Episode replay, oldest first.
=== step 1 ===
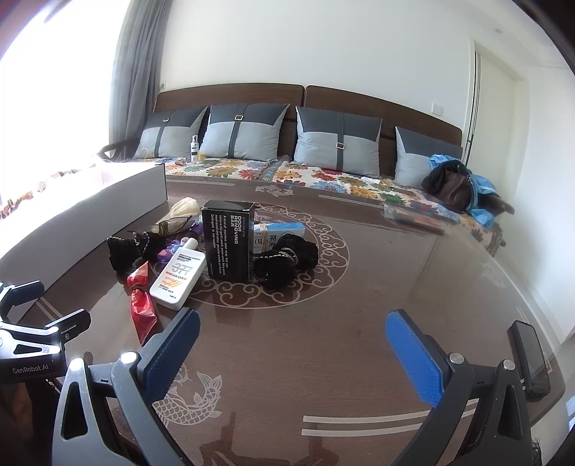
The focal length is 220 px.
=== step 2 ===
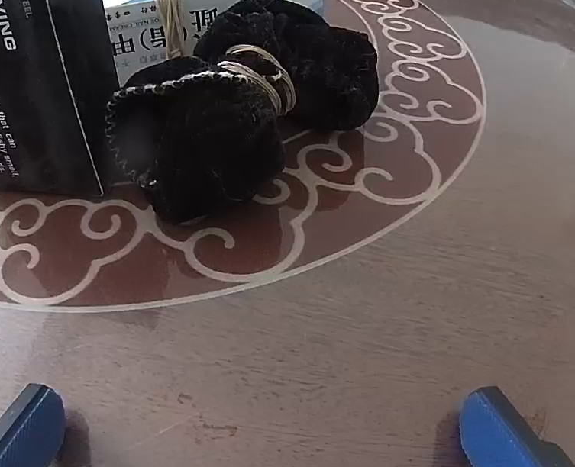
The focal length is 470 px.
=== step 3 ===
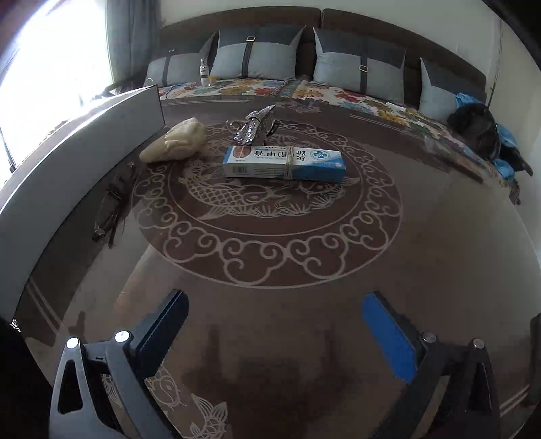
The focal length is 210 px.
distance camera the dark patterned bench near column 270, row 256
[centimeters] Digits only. 17.3
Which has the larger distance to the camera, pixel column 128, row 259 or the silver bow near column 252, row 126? silver bow near column 252, row 126
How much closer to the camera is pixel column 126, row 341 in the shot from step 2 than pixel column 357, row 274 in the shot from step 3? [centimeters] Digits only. 4.2
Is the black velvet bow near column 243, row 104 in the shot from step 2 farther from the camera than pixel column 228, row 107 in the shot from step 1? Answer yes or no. No.
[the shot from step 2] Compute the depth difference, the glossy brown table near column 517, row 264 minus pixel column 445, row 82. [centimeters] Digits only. -6.5
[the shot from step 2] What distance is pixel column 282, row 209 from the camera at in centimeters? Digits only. 15.3
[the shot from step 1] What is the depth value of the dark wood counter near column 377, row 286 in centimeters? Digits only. 30.8
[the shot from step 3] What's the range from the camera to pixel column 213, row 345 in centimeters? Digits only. 12.5
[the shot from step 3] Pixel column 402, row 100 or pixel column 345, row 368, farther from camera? pixel column 402, row 100
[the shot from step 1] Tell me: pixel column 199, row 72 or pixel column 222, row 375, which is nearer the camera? pixel column 222, row 375
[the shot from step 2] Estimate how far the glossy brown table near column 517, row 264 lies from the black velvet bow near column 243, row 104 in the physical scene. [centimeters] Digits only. 10.2
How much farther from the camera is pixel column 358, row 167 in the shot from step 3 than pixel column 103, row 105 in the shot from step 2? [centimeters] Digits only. 12.4
